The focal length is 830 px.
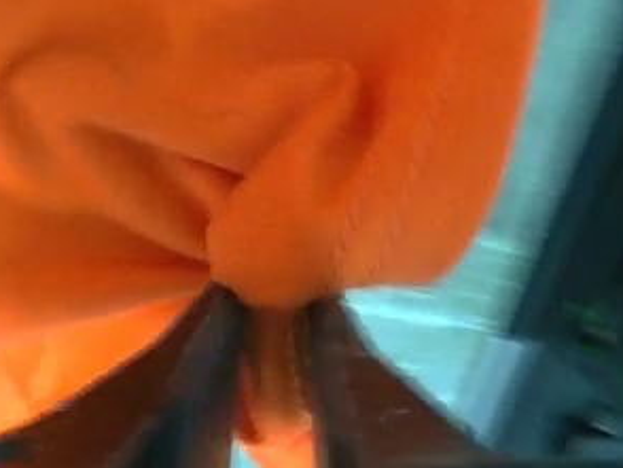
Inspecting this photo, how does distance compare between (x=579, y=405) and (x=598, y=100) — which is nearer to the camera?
(x=598, y=100)

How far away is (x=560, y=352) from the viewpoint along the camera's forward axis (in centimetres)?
24.6

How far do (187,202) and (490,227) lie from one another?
89 millimetres

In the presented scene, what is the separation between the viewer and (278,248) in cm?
14.6

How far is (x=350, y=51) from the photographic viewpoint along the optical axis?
6.16 inches

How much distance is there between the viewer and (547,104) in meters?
0.192

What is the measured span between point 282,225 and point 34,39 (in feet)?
0.176

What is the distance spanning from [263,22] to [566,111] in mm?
84

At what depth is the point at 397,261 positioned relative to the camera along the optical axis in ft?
0.564

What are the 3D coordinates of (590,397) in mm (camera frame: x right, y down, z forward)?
(91, 53, 273)

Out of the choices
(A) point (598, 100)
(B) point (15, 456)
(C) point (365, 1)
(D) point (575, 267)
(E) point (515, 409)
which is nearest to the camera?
(B) point (15, 456)

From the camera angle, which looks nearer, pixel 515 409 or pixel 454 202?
pixel 454 202

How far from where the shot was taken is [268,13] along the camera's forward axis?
0.486ft

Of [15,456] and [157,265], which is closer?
[15,456]

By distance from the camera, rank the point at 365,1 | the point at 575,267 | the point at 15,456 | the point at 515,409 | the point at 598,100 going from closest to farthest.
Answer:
the point at 15,456 → the point at 365,1 → the point at 598,100 → the point at 575,267 → the point at 515,409

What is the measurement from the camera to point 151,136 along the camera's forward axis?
6.01 inches

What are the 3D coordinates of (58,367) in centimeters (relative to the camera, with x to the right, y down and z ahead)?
(-5.7, 3.0, 18.6)

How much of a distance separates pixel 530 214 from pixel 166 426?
0.154 meters

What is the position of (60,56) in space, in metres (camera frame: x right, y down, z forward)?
(-0.044, -0.031, 0.144)

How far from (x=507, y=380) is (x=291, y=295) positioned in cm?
14.8

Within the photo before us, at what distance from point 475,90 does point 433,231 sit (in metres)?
0.030

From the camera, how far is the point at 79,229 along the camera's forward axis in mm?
162

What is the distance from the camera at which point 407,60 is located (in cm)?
15.8
